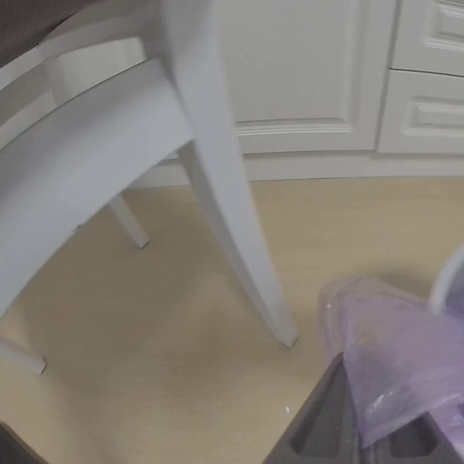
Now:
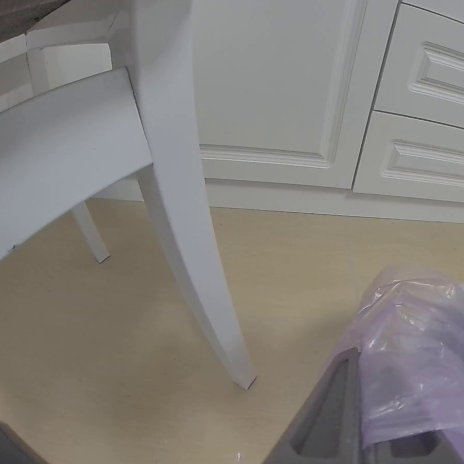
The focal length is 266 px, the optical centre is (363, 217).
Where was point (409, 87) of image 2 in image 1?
[424, 42]
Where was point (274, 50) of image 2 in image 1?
[284, 20]
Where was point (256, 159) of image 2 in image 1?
[279, 129]
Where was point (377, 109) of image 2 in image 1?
[395, 68]
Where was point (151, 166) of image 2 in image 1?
[191, 142]
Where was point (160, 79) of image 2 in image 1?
[194, 61]
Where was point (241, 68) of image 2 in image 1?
[254, 42]
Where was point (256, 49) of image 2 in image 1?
[266, 22]
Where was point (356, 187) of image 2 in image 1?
[380, 147]
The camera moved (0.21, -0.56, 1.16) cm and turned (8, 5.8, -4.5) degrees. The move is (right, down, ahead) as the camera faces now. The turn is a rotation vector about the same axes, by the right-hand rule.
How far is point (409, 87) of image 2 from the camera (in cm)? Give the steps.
In image 1: (424, 42)
Lens distortion: too large to triangulate
Depth ≈ 42.8 cm
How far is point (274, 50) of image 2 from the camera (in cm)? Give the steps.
In image 1: (284, 20)
Lens distortion: too large to triangulate
Depth ≈ 35.6 cm
